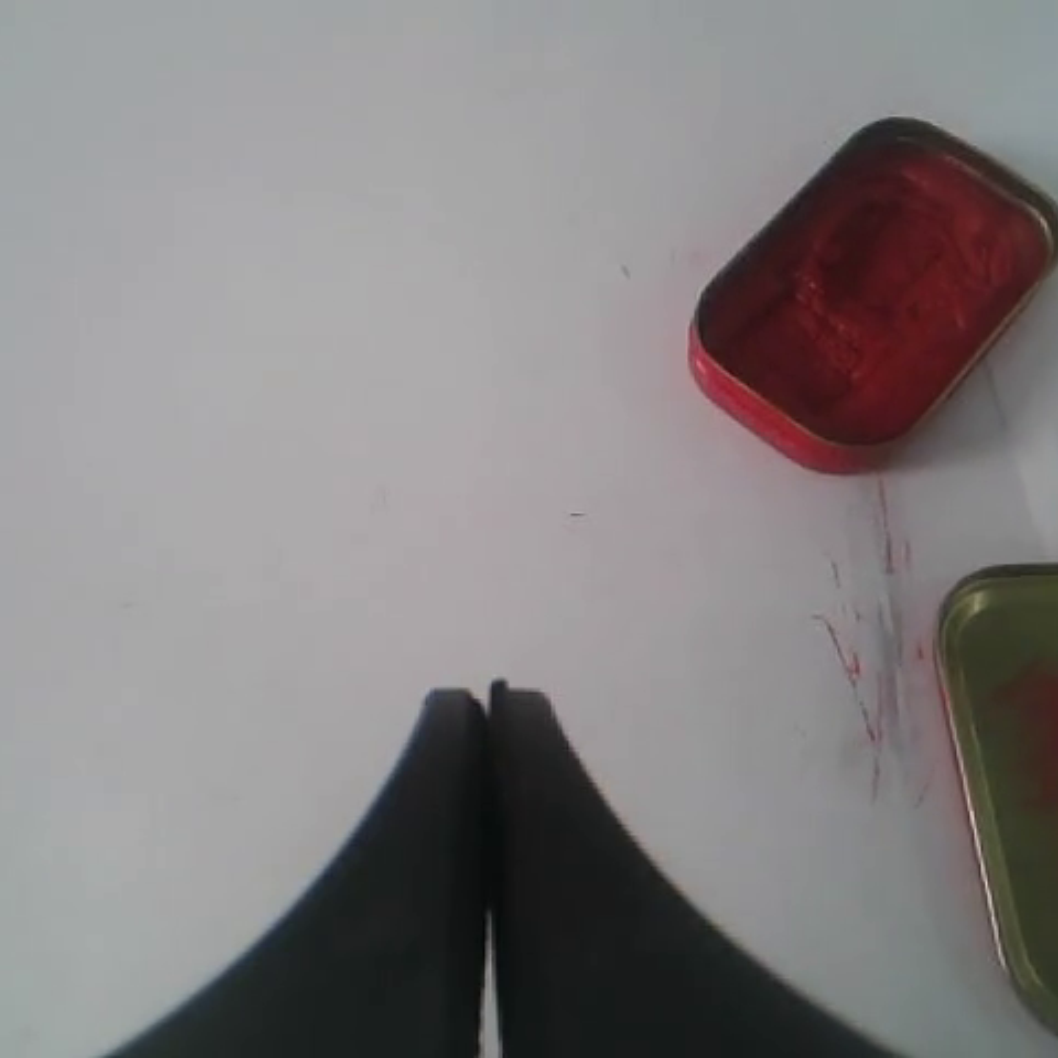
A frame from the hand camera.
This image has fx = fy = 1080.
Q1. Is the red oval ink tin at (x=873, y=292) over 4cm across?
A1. yep

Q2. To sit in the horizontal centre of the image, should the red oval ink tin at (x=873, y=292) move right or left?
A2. left

